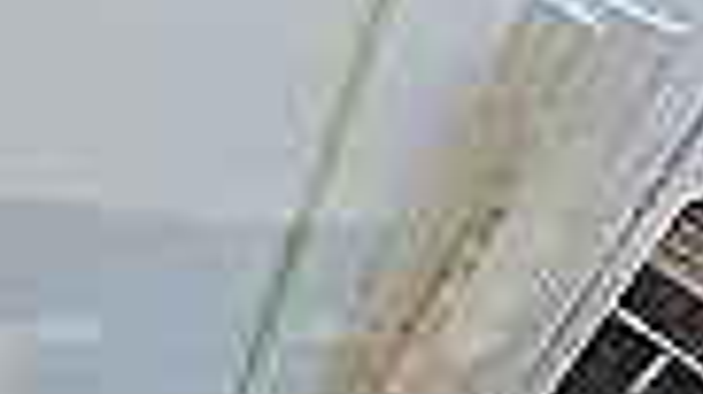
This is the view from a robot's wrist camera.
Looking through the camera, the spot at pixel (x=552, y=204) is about 32 centimetres away.
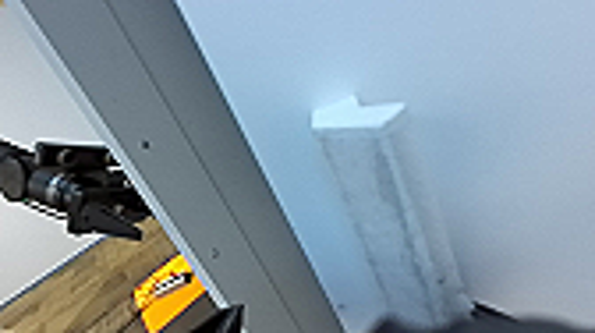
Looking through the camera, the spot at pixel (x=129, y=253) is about 264 centimetres away.
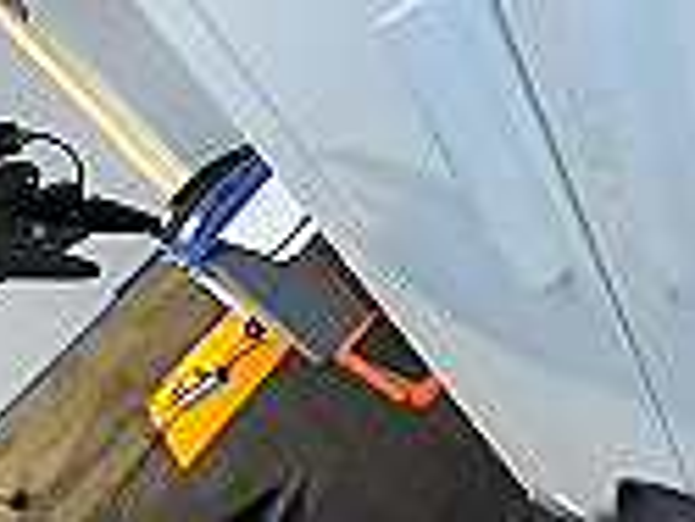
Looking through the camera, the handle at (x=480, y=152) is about 28 centimetres away.
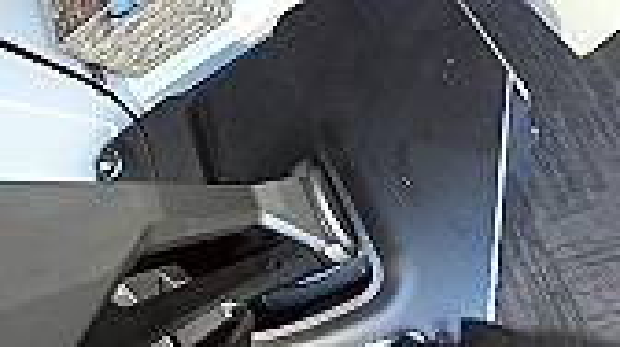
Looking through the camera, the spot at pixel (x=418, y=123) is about 40 centimetres away.
